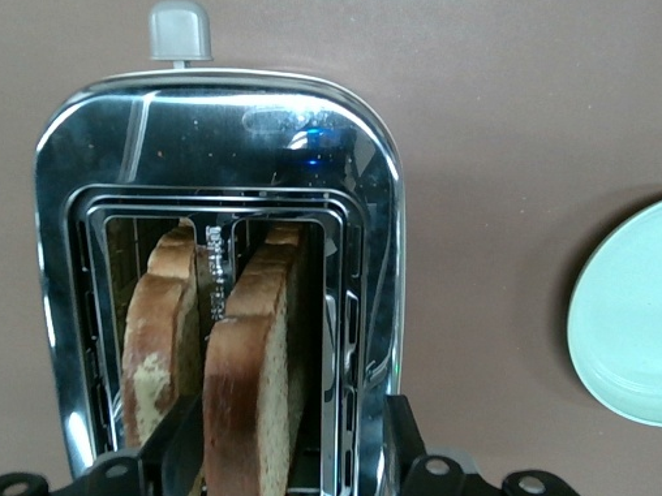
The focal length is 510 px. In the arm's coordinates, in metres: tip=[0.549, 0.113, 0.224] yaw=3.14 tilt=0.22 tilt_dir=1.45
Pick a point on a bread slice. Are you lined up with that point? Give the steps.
Bread slice: pixel (254, 371)
Spot straight below the gripper: (303, 331)
Offset right in the picture ~ -0.012 m
Offset up in the picture ~ 0.012 m, ignoring height (the point only appears below the landing spot because of the viewpoint)
Picture right, in the arm's axes = (cos(yaw), sin(yaw)) = (cos(3.14), sin(3.14)) = (-1.000, 0.002)
Picture up, in the arm's axes = (-sin(yaw), cos(yaw)) = (-0.002, -1.000)
Move = offset right * picture right + offset up * picture up = -0.012 * (-1.000, 0.002) + 0.012 * (-0.002, -1.000) = (0.012, -0.012) m
Goal = tip + move = (0.549, 0.113) + (0.012, -0.012) = (0.561, 0.101) m
Length of the move = sqrt(0.012**2 + (-0.012)**2) = 0.017 m
Lined up (within 0.02 m)? 0.017 < 0.02, so yes
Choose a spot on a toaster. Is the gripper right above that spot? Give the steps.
Toaster: pixel (231, 151)
Spot straight below the gripper: (303, 331)
Offset right in the picture ~ -0.023 m
Offset up in the picture ~ 0.080 m
Picture right, in the arm's axes = (cos(yaw), sin(yaw)) = (cos(3.14), sin(3.14)) = (-1.000, 0.002)
Picture up, in the arm's axes = (-sin(yaw), cos(yaw)) = (-0.002, -1.000)
Move = offset right * picture right + offset up * picture up = -0.023 * (-1.000, 0.002) + 0.080 * (-0.002, -1.000) = (0.023, -0.080) m
Goal = tip + move = (0.549, 0.113) + (0.023, -0.080) = (0.572, 0.033) m
Length of the move = sqrt(0.023**2 + (-0.080)**2) = 0.083 m
Lined up (within 0.02 m)? 0.083 >= 0.02, so no
